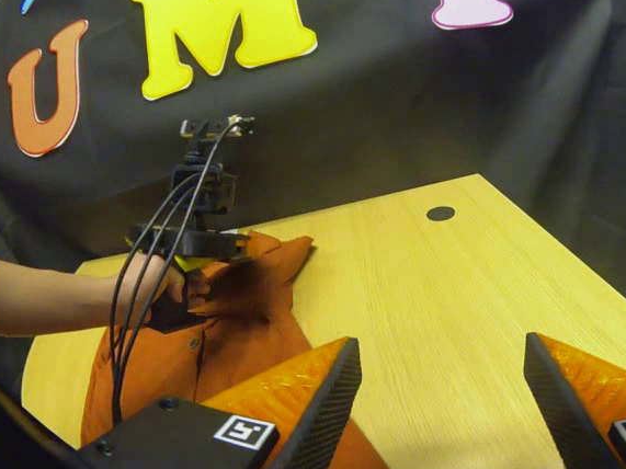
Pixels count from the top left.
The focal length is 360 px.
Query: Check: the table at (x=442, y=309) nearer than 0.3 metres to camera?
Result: No
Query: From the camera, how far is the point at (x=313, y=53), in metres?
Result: 0.569 metres
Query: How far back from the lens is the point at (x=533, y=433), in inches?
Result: 8.7 inches
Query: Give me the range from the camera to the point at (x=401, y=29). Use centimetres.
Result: 53.5 centimetres
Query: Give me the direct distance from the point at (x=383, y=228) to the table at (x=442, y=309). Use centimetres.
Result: 26.8 centimetres
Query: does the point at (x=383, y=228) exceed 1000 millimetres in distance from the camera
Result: No
